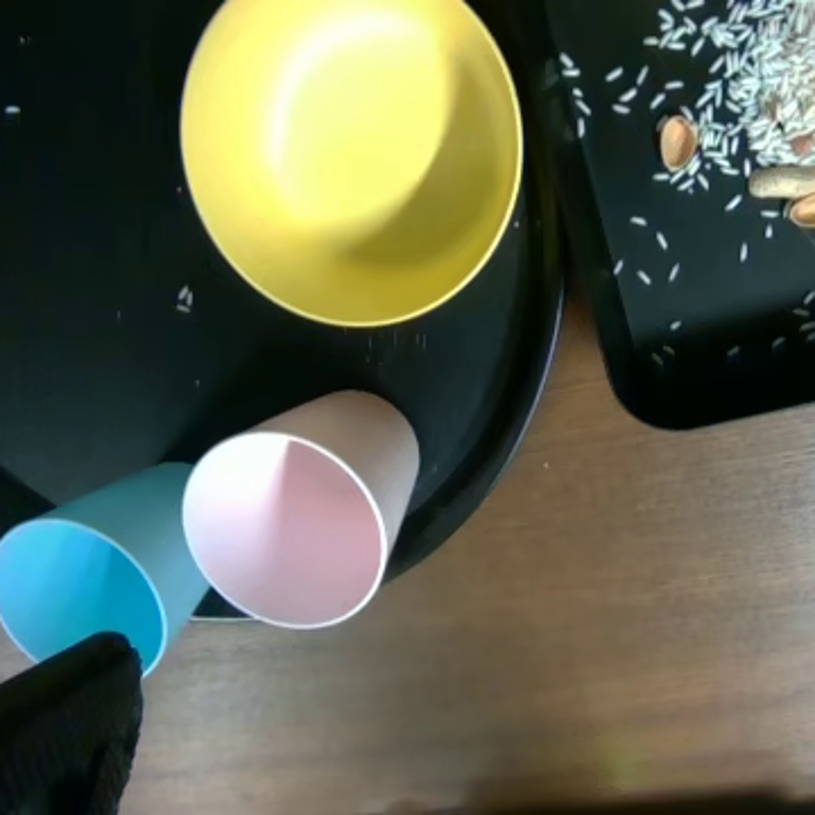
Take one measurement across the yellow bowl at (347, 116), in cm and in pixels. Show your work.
Actual size ≈ 12.5 cm
Edges: (186, 163), (521, 163)
Size in the image = 521 − 186 = 335 px
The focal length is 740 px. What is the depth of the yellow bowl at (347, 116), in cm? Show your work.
Distance from the camera = focal length × actual size ÷ size in the image = 740 × 12.5 ÷ 335 = 27.6 cm
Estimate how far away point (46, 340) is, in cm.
34.7
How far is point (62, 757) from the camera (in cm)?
7.9
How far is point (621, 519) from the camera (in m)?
0.33
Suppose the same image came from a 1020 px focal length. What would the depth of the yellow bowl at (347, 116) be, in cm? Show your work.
Distance from the camera = focal length × actual size ÷ size in the image = 1020 × 12.5 ÷ 335 = 38.1 cm
